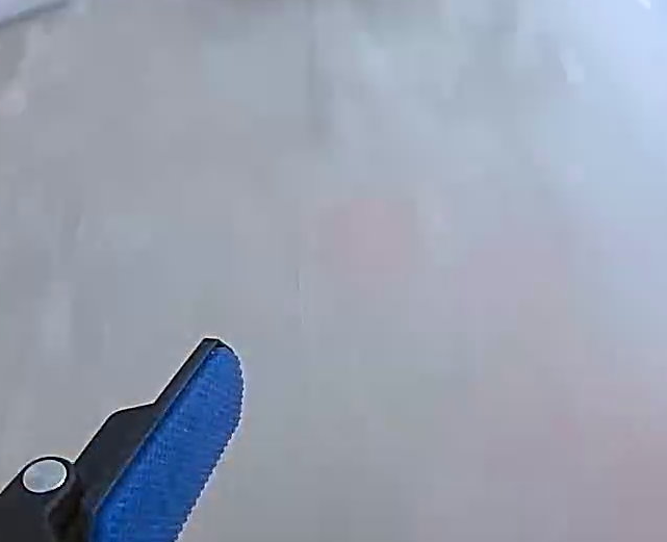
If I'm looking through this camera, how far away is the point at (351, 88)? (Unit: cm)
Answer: 28.1 cm
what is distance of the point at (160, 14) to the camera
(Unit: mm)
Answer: 335 mm
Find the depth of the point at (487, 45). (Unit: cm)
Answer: 29.4 cm
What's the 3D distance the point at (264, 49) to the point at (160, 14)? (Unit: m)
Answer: 0.080 m
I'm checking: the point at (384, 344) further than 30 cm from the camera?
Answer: No
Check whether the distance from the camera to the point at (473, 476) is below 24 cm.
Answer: Yes
